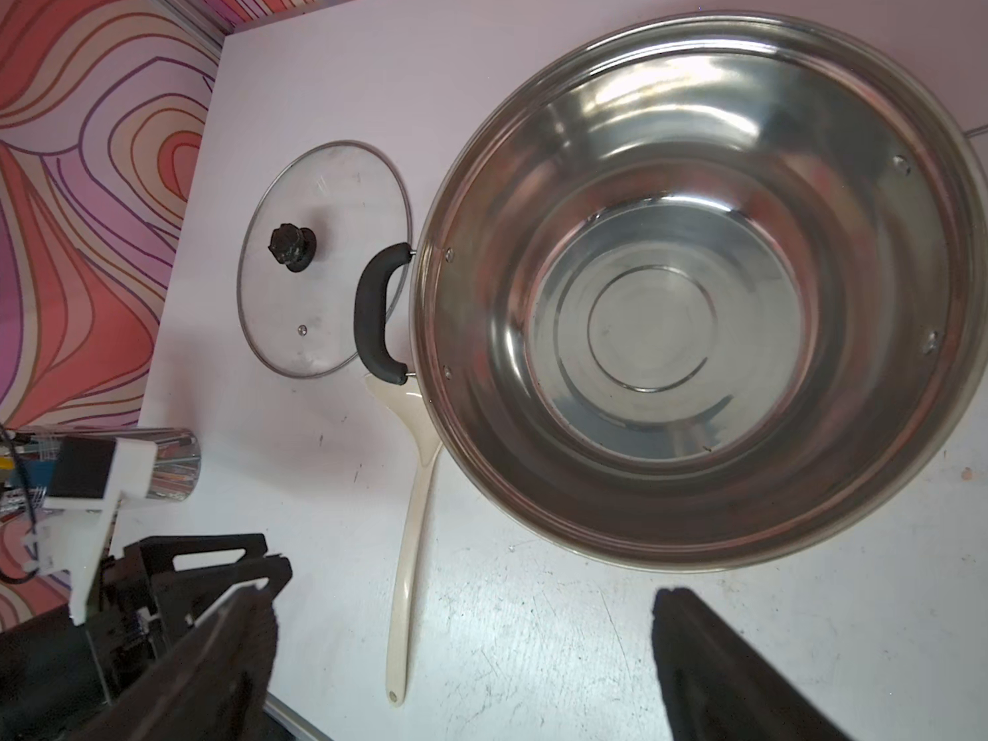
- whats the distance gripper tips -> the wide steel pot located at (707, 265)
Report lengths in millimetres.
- 301 millimetres
